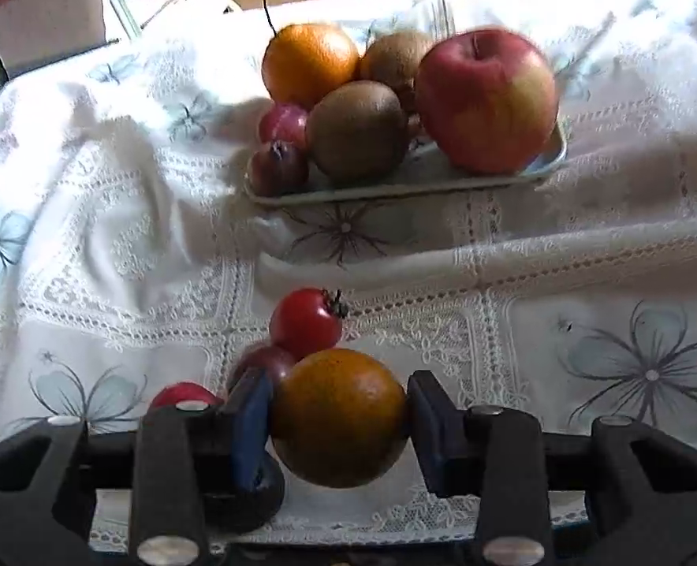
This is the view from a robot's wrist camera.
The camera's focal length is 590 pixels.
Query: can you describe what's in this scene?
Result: a table is covered with a pale, lacy cloth that has a flower pattern. there's a tray near the back holding fruit, including an apple, an orange and brown fuzzy kiwis. closer to the camera, black gripper fingers are around a round orange fruit, with a few reddish ones next to it.
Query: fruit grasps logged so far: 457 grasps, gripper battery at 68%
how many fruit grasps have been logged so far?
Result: 457 grasps have been logged so far.
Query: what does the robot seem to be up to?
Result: picking up fruit
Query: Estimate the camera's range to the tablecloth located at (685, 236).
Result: 254 mm
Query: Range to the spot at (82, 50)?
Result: 805 mm
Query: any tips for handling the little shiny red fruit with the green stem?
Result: grip it lightly, since squeezing too hard could split the skin.
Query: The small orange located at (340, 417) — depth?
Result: 117 mm
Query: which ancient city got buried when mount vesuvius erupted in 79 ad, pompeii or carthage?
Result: it was pompeii that got buried by the eruption.
